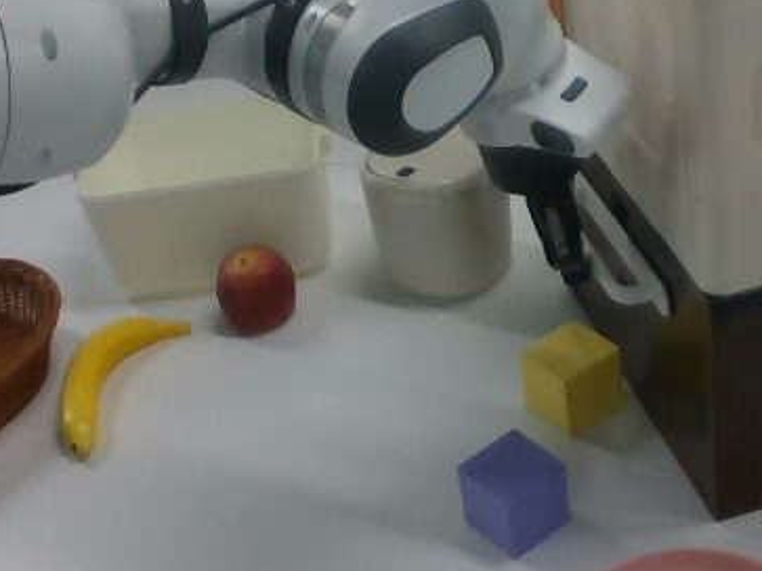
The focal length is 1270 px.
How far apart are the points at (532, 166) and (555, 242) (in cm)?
6.3
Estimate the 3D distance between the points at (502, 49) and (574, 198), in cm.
16.7
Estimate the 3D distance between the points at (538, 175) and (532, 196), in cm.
2.1
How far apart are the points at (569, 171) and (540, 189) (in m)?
0.025
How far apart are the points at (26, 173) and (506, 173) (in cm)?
37.0
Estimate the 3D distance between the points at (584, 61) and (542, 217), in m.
0.124
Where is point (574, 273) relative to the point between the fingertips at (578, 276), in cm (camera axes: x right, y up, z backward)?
-0.5, 0.2, 2.2
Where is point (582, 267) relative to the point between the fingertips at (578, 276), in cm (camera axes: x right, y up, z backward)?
0.1, 0.7, 2.5
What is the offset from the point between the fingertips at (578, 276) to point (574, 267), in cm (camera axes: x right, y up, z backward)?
-0.6, 0.7, 2.6
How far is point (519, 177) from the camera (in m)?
0.891
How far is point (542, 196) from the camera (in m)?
0.902
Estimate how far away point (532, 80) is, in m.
0.826
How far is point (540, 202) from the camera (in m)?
0.906
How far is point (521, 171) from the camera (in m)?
0.886
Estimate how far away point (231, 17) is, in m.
0.796
